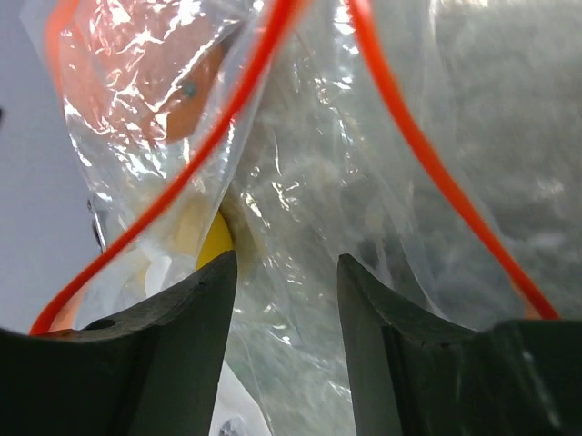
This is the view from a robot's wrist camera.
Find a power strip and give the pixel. power strip not visible
